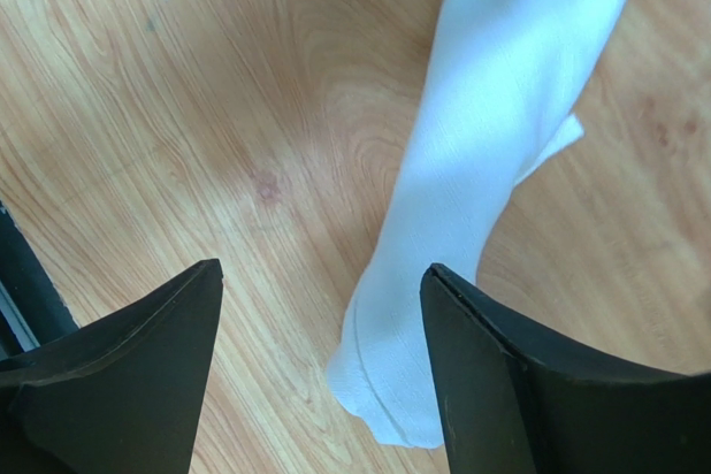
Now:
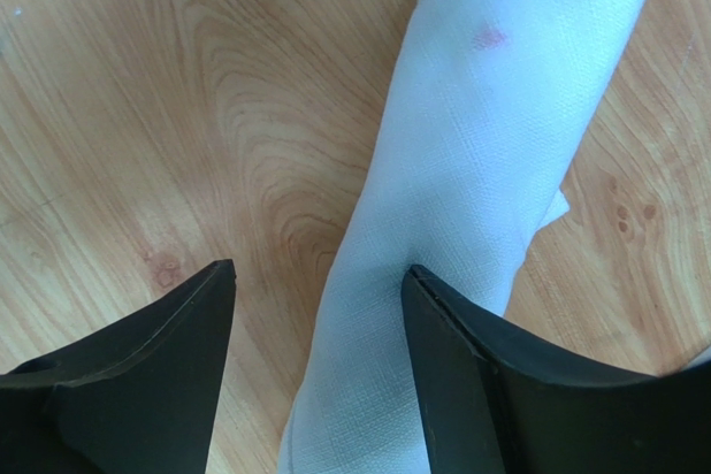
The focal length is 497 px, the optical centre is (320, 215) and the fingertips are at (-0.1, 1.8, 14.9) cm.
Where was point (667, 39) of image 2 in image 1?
out of view
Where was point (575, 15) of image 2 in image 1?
out of view
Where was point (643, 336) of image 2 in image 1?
[695, 246]
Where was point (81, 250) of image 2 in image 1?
[204, 169]
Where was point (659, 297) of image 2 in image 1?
[708, 208]
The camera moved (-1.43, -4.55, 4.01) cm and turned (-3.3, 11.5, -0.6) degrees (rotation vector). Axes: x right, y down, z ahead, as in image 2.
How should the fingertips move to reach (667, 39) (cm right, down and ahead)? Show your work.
Match in image 1: out of view, so can't triangulate
Depth: about 17.3 cm
Right of the camera = (x - centre x) * depth / focal length = (667 - 320) * 17.3 / 497 = 12.1 cm
Down from the camera = (y - centre y) * depth / focal length = (39 - 215) * 17.3 / 497 = -6.1 cm
Offset = (right, down, depth) - fingertips = (12.1, -6.1, 17.3) - (-0.1, 1.8, 14.9) = (12.2, -7.9, 2.4) cm
Between the fingers? no
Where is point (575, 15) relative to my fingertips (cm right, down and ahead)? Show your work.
Match in image 1: out of view, so can't triangulate
Depth: about 13.3 cm
Right of the camera = (x - centre x) * depth / focal length = (575 - 320) * 13.3 / 497 = 6.8 cm
Down from the camera = (y - centre y) * depth / focal length = (15 - 215) * 13.3 / 497 = -5.4 cm
Offset = (right, down, depth) - fingertips = (6.8, -5.4, 13.3) - (-0.1, 1.8, 14.9) = (6.9, -7.2, -1.6) cm
Between the fingers? no
